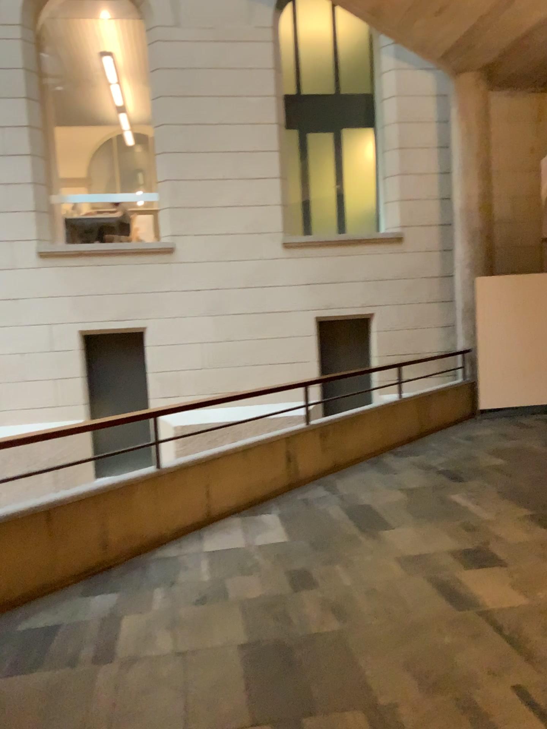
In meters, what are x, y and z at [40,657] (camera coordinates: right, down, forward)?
(-1.13, 1.42, 2.89)

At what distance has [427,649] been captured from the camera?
9.06 ft

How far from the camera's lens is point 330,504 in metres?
4.94

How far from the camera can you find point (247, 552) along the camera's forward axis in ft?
13.3

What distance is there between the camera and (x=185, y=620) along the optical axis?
10.4ft

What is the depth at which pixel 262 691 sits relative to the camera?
2516 mm

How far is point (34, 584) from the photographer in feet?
11.8

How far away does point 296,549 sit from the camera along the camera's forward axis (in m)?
4.05

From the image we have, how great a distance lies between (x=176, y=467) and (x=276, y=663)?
6.81 ft

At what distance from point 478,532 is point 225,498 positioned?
1.94 meters

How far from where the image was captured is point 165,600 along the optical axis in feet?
11.2

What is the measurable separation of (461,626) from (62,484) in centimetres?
253

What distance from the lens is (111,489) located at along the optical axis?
4059mm

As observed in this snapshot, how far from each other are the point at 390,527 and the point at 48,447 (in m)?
2.40

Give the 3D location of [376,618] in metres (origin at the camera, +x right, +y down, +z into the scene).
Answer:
(0.52, 1.30, 3.07)

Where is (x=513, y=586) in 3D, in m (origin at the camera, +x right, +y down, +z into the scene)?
(1.31, 1.24, 3.32)
